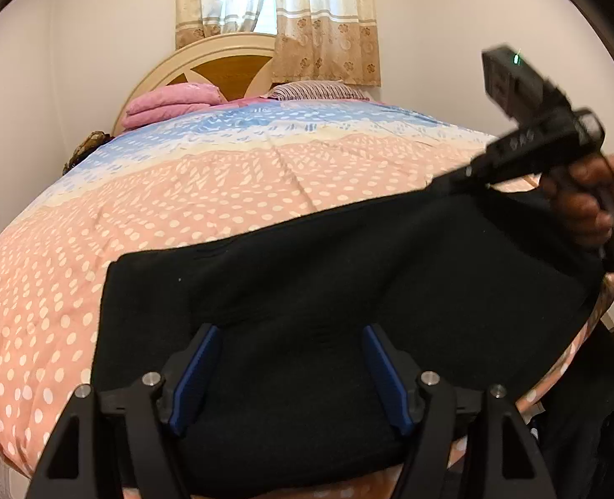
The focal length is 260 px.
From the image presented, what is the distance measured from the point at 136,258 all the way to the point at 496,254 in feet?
0.72

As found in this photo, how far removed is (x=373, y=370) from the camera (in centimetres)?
8.7

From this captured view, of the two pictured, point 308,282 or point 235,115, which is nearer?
point 308,282

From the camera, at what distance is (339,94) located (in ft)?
4.53

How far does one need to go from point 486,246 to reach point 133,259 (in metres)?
0.22

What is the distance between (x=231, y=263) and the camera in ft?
0.39

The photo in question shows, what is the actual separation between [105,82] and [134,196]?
72.17 inches

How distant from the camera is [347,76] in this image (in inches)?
61.32

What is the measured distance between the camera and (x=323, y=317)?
4.24 inches

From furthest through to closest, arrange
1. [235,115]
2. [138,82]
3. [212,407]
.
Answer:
[138,82] → [235,115] → [212,407]

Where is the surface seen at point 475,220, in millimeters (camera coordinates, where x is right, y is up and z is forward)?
(122, 22, 156)

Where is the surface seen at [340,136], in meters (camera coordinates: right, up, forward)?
(0.061, 0.199, 0.420)

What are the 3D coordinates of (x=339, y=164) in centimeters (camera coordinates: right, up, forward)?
(3.9, 10.2, 29.4)

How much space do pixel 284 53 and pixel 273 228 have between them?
179.1 centimetres

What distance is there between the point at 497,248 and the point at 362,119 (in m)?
0.63

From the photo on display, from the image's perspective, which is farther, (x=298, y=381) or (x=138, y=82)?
(x=138, y=82)

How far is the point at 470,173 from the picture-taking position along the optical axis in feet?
0.51

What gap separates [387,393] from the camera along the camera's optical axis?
0.07 m

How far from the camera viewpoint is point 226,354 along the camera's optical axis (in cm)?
9.4

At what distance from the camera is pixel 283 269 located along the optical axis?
0.12m

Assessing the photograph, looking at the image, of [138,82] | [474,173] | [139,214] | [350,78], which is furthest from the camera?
[350,78]

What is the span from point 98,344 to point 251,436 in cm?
7.9

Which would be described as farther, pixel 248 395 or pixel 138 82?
pixel 138 82
